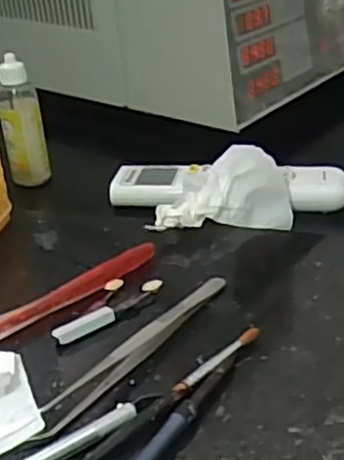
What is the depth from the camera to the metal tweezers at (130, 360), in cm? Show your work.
Edge pixels: (30, 438), (223, 278)
Real size parallel to the image plane ~ 12.3 cm
Apparent size = sqrt((223 - 30)**2 + (438 - 278)**2) = 251 px
Focal length ~ 650 px
Distance = focal length * real size / apparent size = 650 * 12.3 / 251 = 31.9 cm
